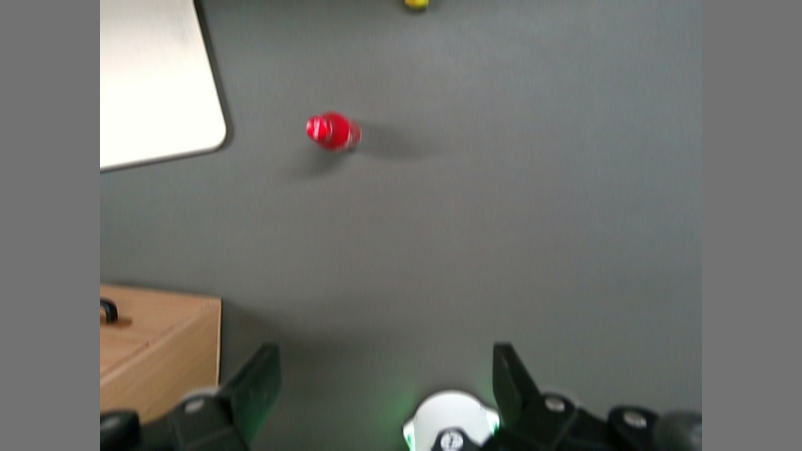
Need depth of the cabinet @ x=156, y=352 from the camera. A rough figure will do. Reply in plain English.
The estimated depth of the cabinet @ x=156, y=352 from the camera is 20 in.
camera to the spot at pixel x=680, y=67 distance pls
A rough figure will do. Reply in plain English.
The distance from the camera to the spot at pixel x=680, y=67 comes out to 24 in.
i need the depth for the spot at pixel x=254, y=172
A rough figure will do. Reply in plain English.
Along the camera's viewing axis, the spot at pixel x=254, y=172 is 25 in out.
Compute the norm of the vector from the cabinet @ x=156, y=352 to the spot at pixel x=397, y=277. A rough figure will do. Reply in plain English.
From the cabinet @ x=156, y=352 to the spot at pixel x=397, y=277 it is 15 in.
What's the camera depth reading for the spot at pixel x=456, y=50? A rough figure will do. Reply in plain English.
The z-distance from the camera to the spot at pixel x=456, y=50 is 23 in.
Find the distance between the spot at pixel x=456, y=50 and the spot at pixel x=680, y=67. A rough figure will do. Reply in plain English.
Taking depth into account, the spot at pixel x=456, y=50 and the spot at pixel x=680, y=67 are 15 in apart.
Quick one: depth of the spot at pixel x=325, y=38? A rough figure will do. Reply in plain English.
The camera depth at the spot at pixel x=325, y=38 is 23 in.
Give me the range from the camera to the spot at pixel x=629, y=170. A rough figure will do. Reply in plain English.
The spot at pixel x=629, y=170 appears at a camera distance of 25 in.
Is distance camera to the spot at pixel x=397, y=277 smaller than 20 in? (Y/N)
N
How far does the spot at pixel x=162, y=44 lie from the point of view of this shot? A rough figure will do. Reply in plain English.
In camera coordinates, the spot at pixel x=162, y=44 has a depth of 23 in.
